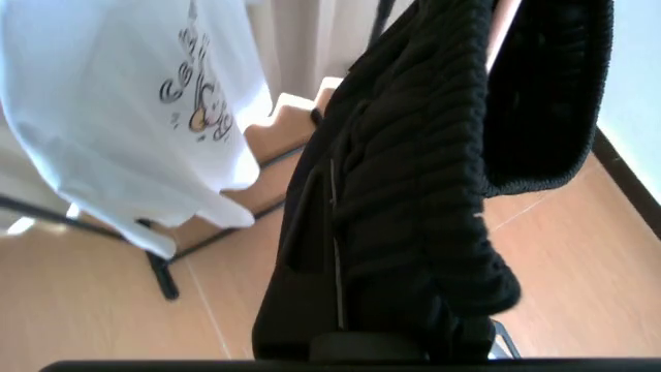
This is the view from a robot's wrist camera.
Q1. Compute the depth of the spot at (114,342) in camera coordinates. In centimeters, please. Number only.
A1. 109.3

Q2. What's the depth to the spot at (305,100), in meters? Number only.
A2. 1.340

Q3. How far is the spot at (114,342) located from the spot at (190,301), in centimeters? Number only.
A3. 26.8

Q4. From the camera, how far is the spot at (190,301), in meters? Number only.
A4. 1.144

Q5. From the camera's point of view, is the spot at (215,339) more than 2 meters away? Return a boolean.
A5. false

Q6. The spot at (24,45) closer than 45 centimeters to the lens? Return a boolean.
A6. true

